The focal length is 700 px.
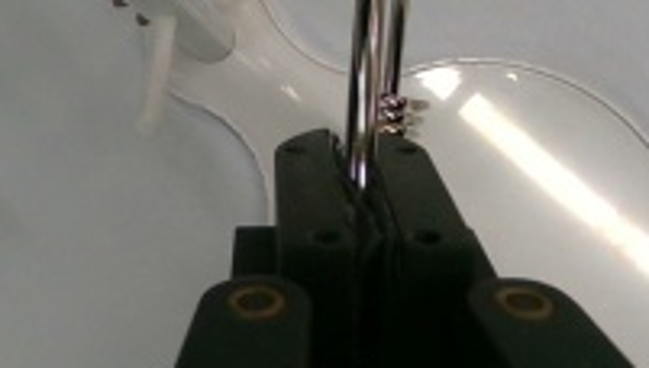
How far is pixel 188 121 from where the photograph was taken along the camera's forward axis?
1.017 feet

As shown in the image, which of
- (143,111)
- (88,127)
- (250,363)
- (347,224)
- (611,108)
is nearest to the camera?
(250,363)

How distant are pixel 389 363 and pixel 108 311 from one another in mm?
255

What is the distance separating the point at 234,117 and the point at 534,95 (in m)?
0.125

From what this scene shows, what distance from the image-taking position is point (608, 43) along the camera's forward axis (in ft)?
0.964

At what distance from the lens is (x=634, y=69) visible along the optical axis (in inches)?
11.52

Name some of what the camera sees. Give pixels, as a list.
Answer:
- metal key ring (379, 37)

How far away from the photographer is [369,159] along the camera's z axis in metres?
0.114

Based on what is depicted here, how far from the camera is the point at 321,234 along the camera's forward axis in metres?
0.084

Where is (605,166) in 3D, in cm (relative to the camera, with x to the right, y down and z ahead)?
(11.2, -0.7, 28.7)

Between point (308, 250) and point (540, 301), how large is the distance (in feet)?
0.084

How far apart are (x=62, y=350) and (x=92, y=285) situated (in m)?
0.032

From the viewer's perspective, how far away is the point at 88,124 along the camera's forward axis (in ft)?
1.033

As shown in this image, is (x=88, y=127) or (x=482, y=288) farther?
(x=88, y=127)

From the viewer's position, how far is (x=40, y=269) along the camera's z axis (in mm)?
316

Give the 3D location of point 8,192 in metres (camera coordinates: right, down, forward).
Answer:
(-0.147, 0.004, 0.318)

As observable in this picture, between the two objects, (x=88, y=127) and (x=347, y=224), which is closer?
(x=347, y=224)

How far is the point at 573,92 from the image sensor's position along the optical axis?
0.290 m
